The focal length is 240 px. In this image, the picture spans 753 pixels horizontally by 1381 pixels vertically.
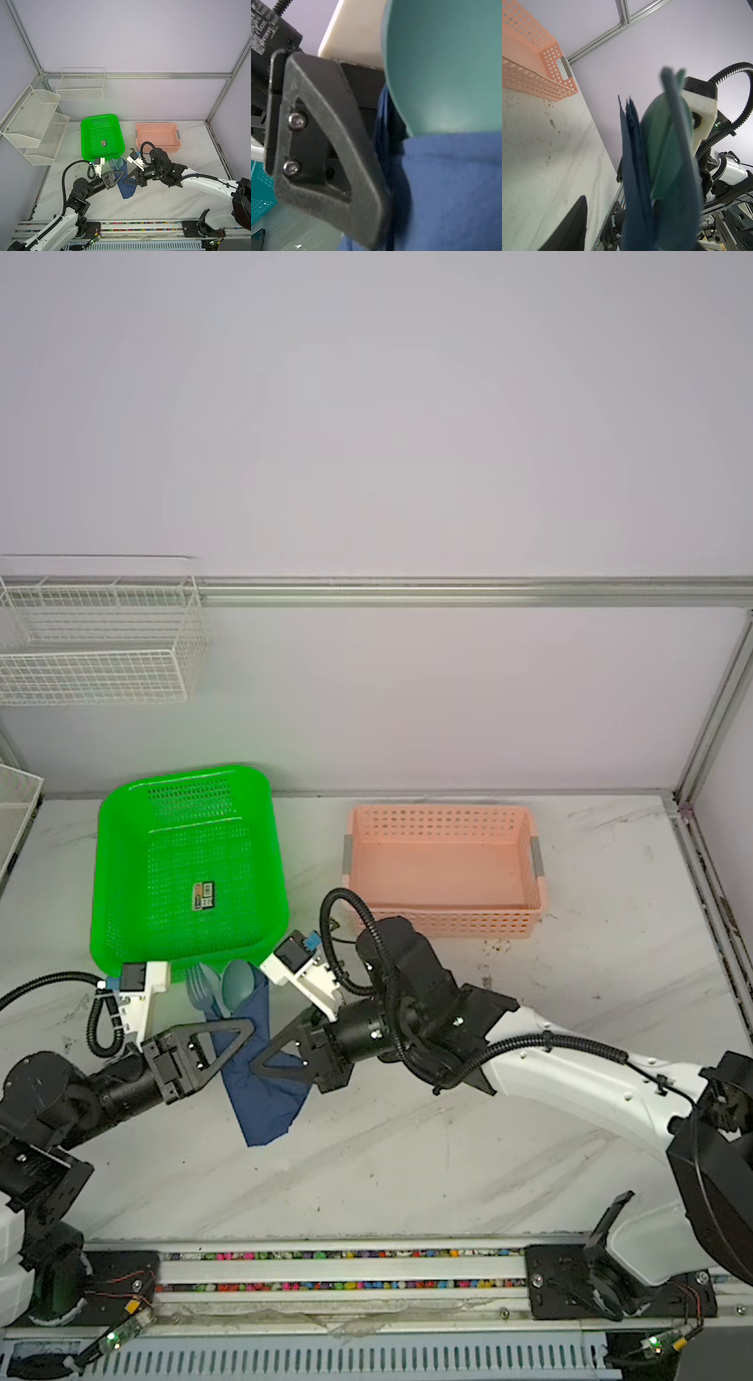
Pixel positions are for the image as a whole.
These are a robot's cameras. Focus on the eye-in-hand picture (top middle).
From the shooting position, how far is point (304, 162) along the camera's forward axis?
0.372 feet

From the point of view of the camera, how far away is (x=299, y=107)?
0.106 meters

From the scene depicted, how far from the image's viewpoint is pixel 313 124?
11.1cm

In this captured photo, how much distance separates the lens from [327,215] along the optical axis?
0.275 feet

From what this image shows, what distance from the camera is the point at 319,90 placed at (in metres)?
0.090

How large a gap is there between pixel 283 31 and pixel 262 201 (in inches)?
21.42

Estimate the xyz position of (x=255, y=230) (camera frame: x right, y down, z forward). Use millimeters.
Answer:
(-342, 279, 672)

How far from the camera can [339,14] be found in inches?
4.87

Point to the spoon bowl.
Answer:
[482,35]

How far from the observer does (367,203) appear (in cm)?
6.5

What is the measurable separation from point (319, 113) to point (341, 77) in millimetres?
21

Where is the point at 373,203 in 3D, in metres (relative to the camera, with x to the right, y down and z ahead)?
(-0.001, 0.019, 0.063)

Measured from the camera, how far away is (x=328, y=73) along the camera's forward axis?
103mm
